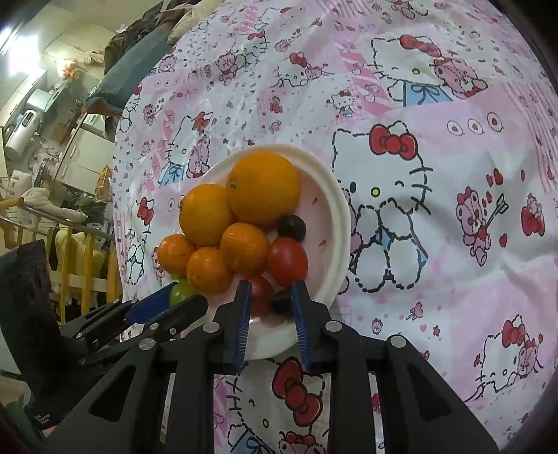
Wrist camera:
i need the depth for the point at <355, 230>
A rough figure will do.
Maybe 145 mm.
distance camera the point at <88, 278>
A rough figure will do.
The depth is 1108 mm.
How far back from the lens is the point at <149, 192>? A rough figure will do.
292 mm from the camera.
